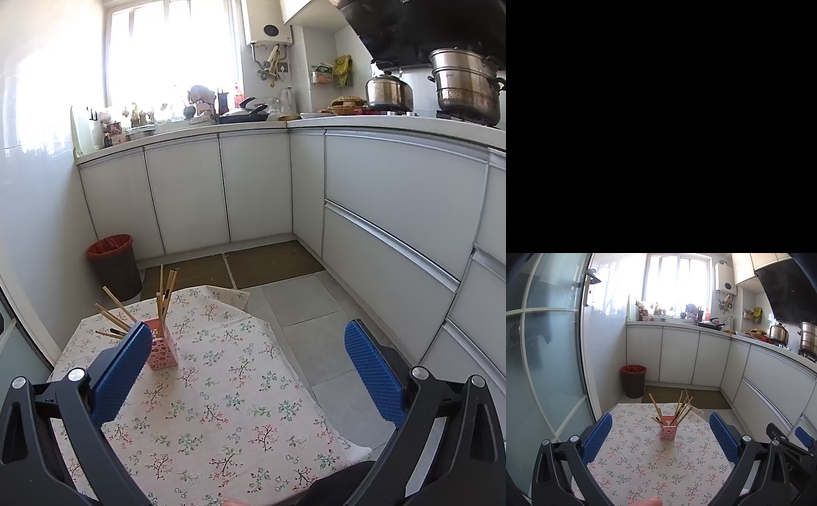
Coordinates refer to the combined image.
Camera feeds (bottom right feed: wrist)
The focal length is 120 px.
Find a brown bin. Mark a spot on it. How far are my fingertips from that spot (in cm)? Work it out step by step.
Where the fingertips would meet: at (661, 411), depth ≈ 13.1 cm
Brown bin: at (634, 381), depth ≈ 114.6 cm
Ahead = object depth - fingertip depth = 114.6 - 13.1 = 101.5 cm
Right of the fingertips ≈ -26.9 cm
Down from the fingertips ≈ -2.2 cm
Straight-line distance = sqrt(ahead^2 + right^2 + down^2) = sqrt(101.5^2 + (-26.9)^2 + (-2.2)^2) = 105.0 cm
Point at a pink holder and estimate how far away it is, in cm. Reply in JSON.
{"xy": [667, 431], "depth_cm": 48.1}
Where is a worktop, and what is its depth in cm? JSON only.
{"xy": [642, 467], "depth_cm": 36.8}
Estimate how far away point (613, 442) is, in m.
0.457
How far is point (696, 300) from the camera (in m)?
1.546
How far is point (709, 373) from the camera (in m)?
1.371
